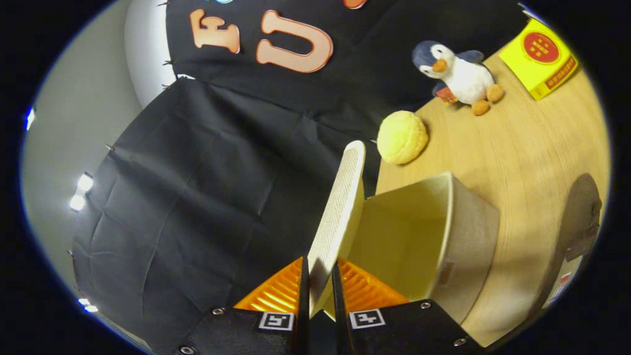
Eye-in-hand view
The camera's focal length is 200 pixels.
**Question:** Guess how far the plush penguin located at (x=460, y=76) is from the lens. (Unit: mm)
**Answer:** 298 mm

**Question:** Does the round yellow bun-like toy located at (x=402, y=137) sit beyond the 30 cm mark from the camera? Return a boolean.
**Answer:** True

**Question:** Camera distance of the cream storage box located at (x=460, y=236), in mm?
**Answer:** 166 mm

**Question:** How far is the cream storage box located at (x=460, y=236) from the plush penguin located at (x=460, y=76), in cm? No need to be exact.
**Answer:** 38 cm

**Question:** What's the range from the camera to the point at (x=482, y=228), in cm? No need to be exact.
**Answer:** 19 cm

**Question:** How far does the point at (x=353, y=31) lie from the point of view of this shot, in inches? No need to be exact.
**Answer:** 19 in

